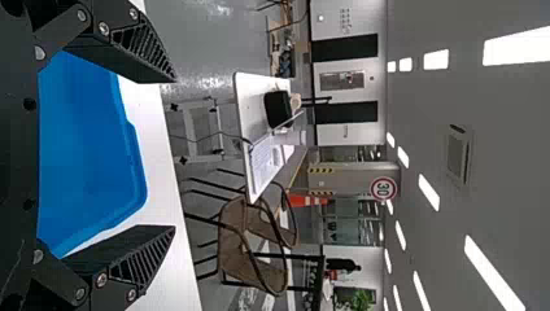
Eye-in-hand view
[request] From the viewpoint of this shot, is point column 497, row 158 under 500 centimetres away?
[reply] yep
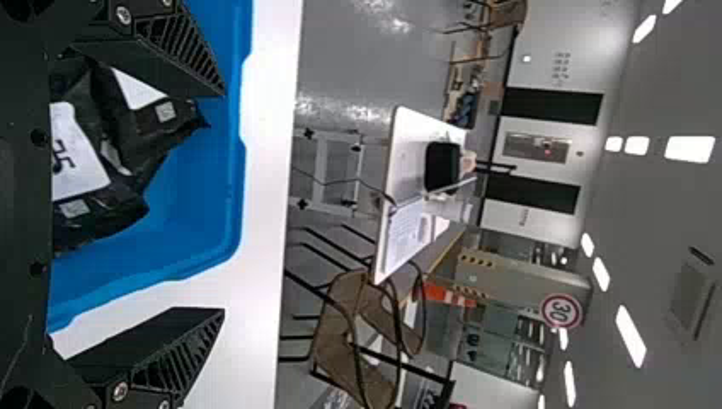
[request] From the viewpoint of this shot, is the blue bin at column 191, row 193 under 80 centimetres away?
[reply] yep
